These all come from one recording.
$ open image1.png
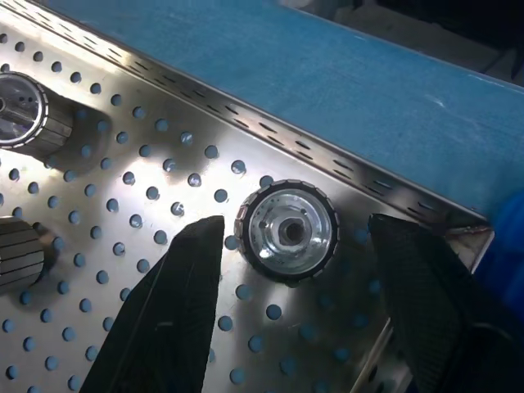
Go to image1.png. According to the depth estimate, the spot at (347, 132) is 13.0 cm from the camera.
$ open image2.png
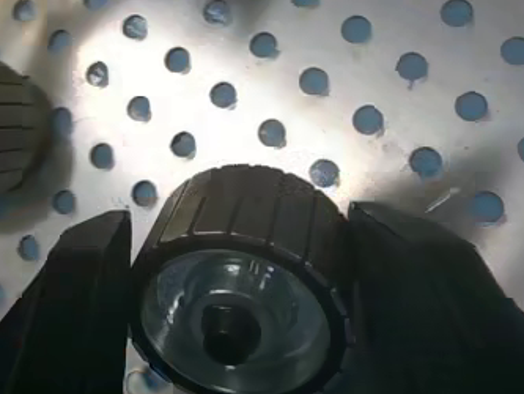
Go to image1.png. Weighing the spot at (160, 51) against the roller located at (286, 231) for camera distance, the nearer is the roller located at (286, 231).
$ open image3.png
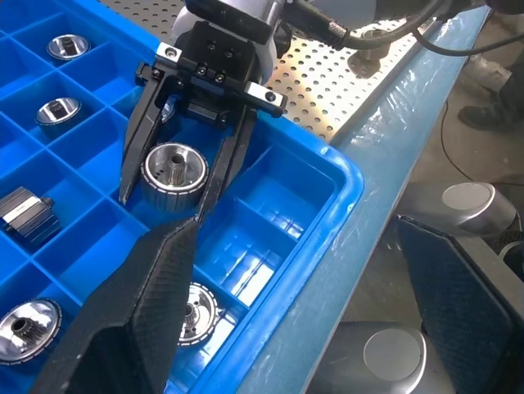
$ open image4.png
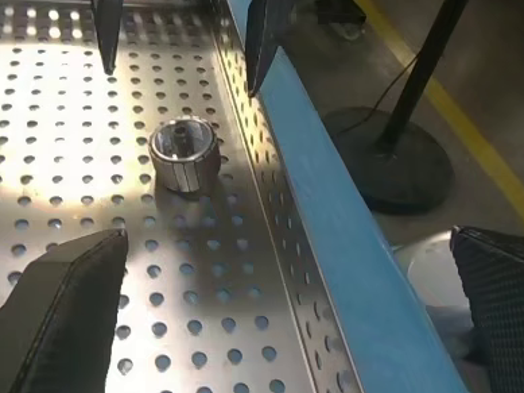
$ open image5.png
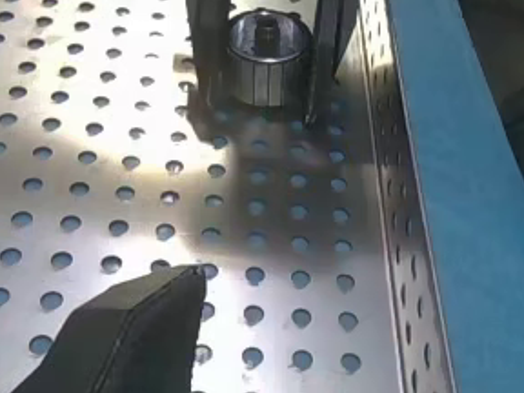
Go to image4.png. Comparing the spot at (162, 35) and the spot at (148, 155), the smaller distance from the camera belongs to the spot at (148, 155).
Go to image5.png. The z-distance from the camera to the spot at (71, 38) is 29.6 cm.
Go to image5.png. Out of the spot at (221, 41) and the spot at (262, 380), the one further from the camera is the spot at (221, 41).
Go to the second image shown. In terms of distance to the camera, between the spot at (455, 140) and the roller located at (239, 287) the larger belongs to the spot at (455, 140).
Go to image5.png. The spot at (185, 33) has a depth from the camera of 30.7 cm.
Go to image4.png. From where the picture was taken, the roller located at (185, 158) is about 25.4 cm away.
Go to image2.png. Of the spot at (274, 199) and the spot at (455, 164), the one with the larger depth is the spot at (455, 164).
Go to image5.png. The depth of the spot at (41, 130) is 26.0 cm.
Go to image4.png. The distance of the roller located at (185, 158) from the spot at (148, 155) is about 3.7 cm.
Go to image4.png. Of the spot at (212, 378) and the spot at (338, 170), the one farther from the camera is the spot at (338, 170).
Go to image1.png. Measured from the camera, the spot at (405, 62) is 13.4 cm away.
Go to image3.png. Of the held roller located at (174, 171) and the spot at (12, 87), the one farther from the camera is the spot at (12, 87).
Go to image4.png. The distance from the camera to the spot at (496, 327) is 8.8 cm.
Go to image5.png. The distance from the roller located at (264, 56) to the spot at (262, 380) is 12.6 cm.
